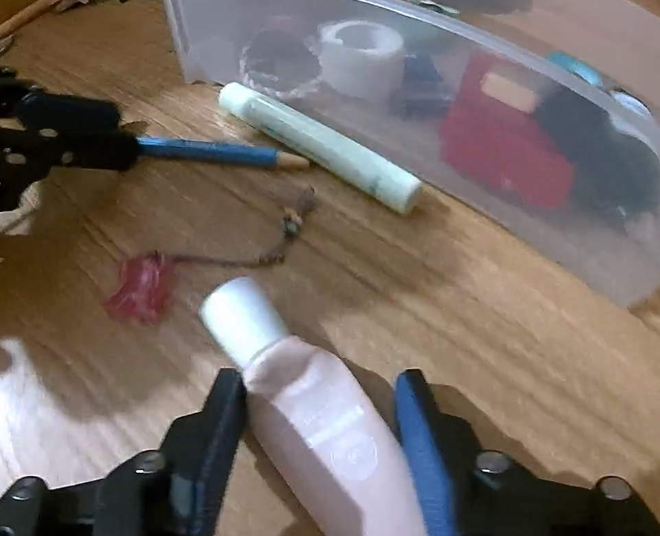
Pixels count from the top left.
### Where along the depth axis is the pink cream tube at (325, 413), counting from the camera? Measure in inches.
4.3 in

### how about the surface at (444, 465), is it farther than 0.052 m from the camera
Yes

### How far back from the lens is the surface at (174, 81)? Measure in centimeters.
22.1 cm

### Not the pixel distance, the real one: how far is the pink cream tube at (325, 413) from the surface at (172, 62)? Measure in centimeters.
23.0 cm

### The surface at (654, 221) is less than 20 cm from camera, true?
Yes

